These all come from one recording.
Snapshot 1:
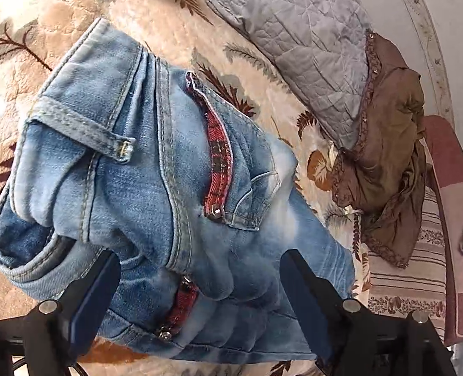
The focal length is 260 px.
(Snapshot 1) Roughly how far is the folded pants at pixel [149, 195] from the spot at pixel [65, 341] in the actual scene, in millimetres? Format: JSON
{"result_mm": 88}
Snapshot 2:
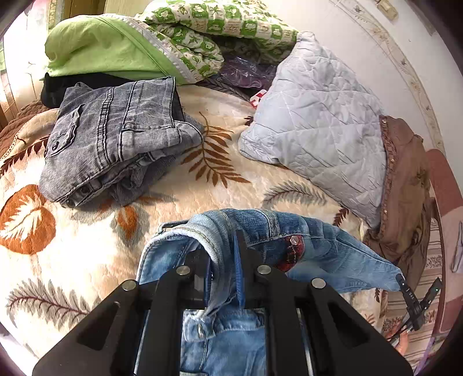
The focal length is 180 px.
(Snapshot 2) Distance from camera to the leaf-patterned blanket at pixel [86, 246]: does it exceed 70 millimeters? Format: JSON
{"result": true}
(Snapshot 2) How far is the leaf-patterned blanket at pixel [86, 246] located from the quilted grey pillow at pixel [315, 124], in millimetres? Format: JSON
{"result_mm": 451}
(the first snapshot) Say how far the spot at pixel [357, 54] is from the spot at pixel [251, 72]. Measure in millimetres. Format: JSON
{"result_mm": 339}
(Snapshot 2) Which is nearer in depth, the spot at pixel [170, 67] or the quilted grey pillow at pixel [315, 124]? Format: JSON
{"result": "spot at pixel [170, 67]"}
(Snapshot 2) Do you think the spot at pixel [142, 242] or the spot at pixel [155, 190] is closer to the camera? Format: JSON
{"result": "spot at pixel [142, 242]"}
